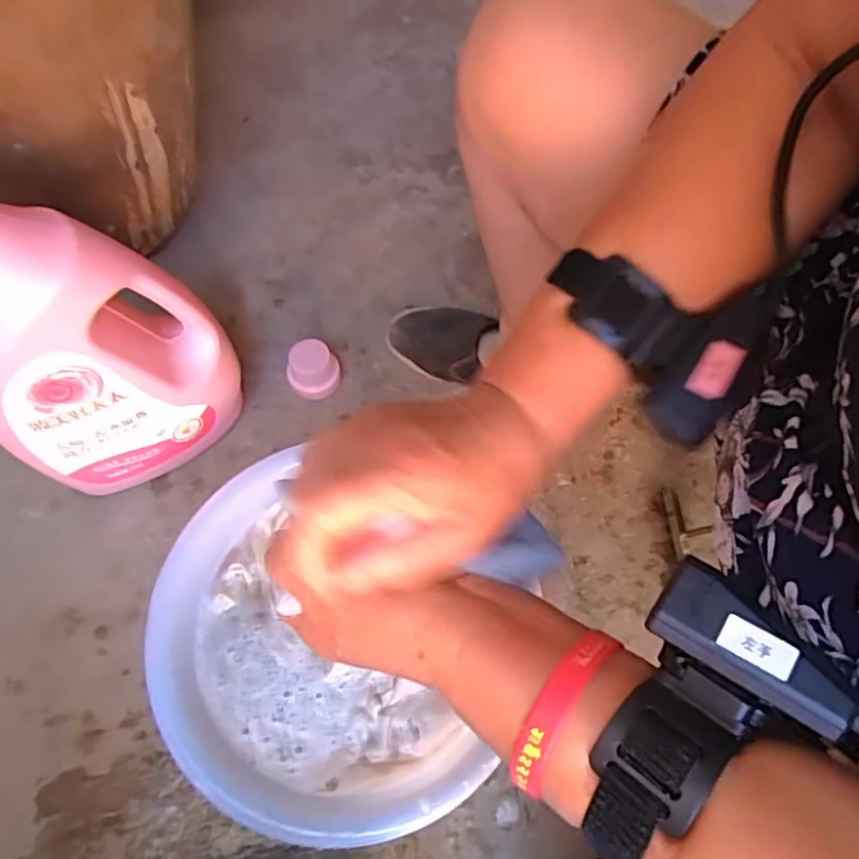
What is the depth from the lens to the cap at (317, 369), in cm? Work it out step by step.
Opposite edges: (313, 338), (313, 400)
True size across the view ≈ 7.2 cm
Apparent size = 400 - 338 = 62 px
Focal length ≈ 640 px
Distance from the camera = focal length * true size / apparent size = 640 * 7.2 / 62 = 74.3 cm
